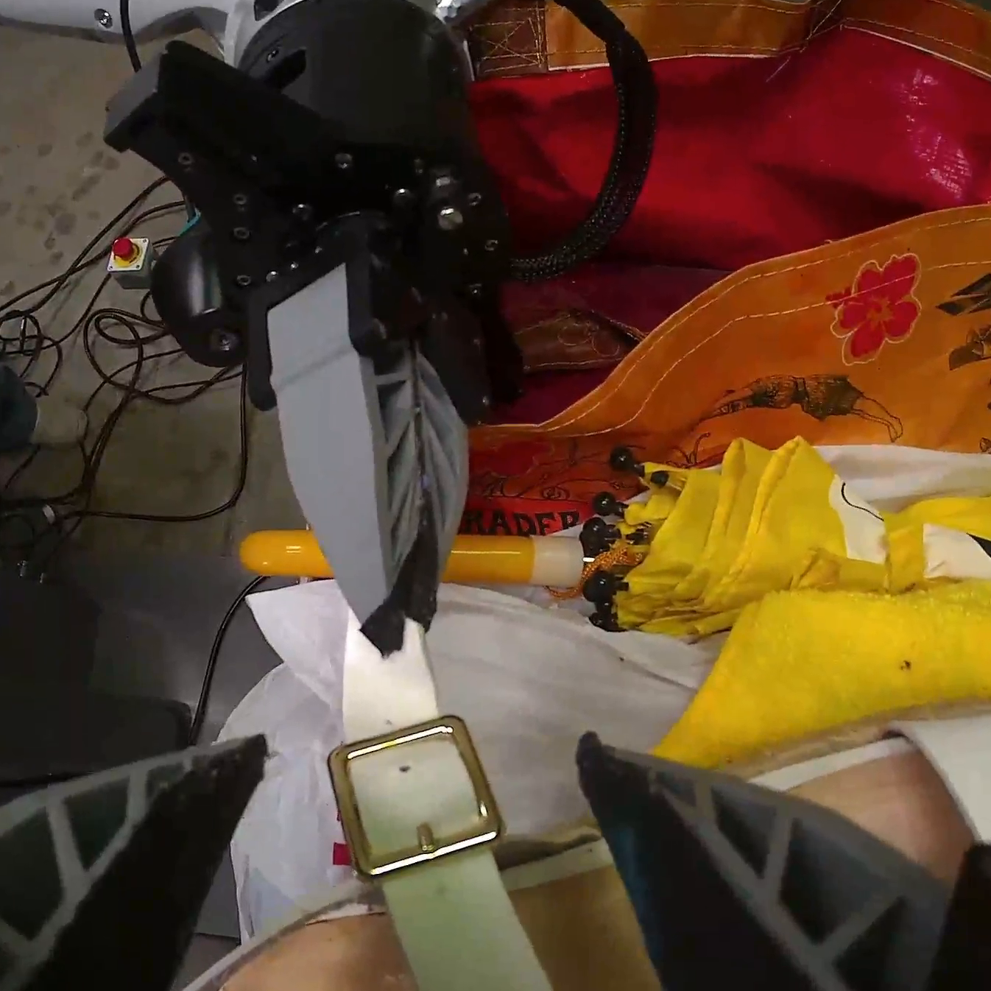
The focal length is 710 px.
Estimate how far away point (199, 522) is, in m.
1.209
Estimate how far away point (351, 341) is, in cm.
15.1
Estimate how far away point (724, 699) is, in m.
0.184
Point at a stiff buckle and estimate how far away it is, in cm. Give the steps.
Location: (414, 797)
Edge pixels: (338, 818), (484, 774)
Size in the image = sqrt((484 - 338)^2 + (818 - 774)^2) = 152 px
Real size ≈ 2.8 cm
Distance = focal length * real size / size in the image = 710 * 2.8 / 152 = 13.1 cm
